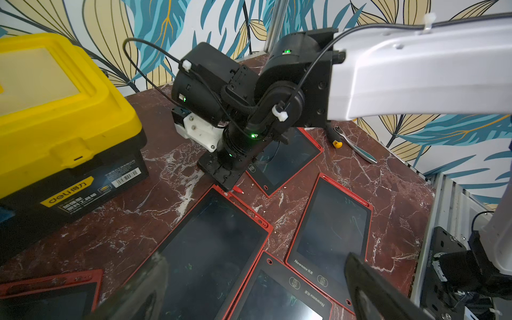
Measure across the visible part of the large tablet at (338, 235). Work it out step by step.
True span: about 22.1 cm
Edge pixels: (318, 288), (354, 194)
Span in the image = sqrt((354 - 318)^2 + (288 - 194)^2) = 101 px
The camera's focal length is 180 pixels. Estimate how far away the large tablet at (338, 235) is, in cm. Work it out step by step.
Distance from the camera = focal length * true span / span in the image = 180 * 22.1 / 101 = 39.4 cm
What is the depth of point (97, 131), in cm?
20.2
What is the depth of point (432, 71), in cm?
12.5
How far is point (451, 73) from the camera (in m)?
0.123
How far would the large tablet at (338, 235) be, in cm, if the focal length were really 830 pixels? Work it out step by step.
Distance from the camera = focal length * true span / span in the image = 830 * 22.1 / 101 = 181.6 cm
